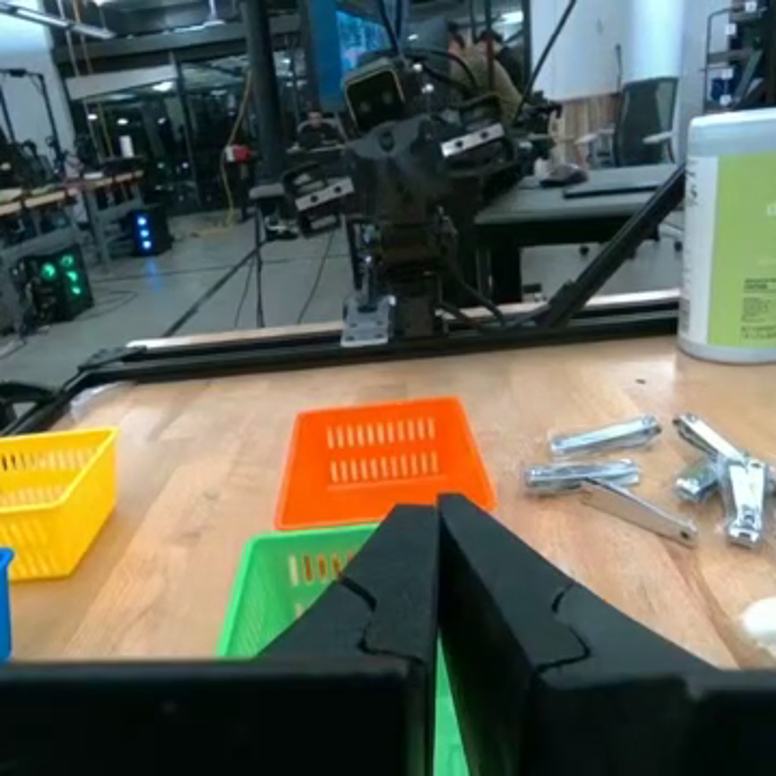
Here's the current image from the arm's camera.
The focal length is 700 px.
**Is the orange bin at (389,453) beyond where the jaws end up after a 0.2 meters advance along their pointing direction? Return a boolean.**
True

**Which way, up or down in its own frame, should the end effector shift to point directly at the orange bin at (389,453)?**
Down

